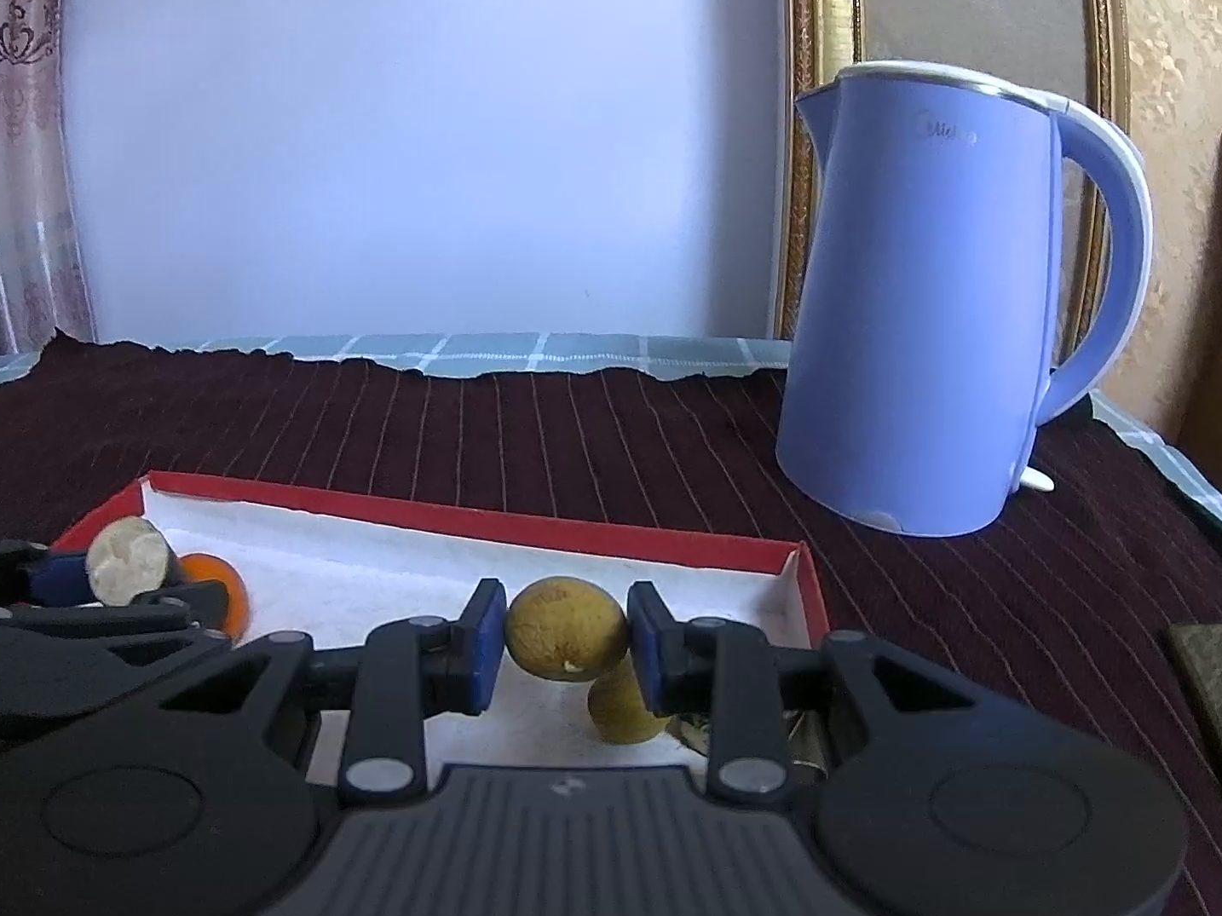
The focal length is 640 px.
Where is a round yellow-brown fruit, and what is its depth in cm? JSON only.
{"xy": [567, 630], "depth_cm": 12.8}
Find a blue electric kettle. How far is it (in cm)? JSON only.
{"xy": [921, 380], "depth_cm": 27.2}
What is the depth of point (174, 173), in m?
0.827
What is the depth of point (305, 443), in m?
0.389
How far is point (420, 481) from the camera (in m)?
0.350
